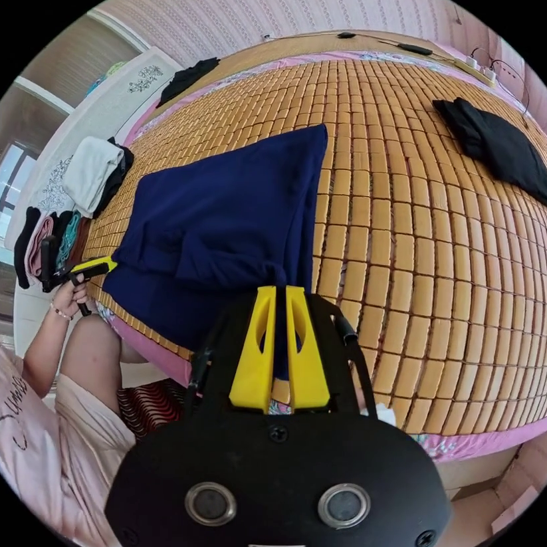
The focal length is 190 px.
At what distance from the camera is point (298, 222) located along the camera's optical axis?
188 mm

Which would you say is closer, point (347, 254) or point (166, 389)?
point (347, 254)

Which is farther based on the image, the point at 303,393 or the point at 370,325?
the point at 370,325

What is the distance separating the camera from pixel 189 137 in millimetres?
402

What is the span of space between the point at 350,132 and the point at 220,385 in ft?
1.063

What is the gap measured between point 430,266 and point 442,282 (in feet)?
0.065

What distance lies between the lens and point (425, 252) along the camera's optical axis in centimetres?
14.6

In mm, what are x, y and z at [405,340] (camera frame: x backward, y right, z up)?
(-136, 120, -59)

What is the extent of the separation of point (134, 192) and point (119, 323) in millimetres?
377

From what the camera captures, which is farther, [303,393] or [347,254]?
[347,254]

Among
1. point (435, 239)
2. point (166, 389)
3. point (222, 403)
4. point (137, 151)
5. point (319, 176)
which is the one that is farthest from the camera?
point (137, 151)

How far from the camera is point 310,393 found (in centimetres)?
5.7

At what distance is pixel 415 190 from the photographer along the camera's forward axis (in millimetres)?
163

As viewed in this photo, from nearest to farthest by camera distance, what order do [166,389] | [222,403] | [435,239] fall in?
[222,403], [435,239], [166,389]

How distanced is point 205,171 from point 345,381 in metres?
0.328

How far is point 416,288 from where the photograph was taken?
0.143 meters

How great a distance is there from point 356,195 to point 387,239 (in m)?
0.062

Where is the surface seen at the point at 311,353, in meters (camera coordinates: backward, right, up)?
(-0.072, 0.016, -0.033)

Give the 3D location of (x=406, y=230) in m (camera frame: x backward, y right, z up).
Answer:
(-0.159, 0.135, 0.047)

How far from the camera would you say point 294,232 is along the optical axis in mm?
185

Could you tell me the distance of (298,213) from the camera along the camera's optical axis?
0.623ft

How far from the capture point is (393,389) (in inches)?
5.03

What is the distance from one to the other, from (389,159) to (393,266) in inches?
5.69
